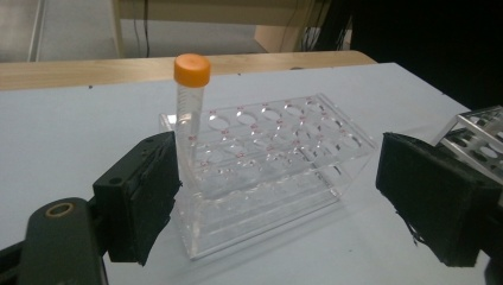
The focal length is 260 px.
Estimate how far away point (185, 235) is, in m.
0.179
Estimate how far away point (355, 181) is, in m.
0.279
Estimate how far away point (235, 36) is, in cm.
231.6
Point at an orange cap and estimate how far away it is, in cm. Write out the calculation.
Pixel: (192, 64)
Endpoints: (174, 70), (209, 70)
Size in the image = 209 - 174 = 35 px
Real size ≈ 1.9 cm
Distance = focal length · real size / size in the image = 260 · 1.9 / 35 = 14.1 cm
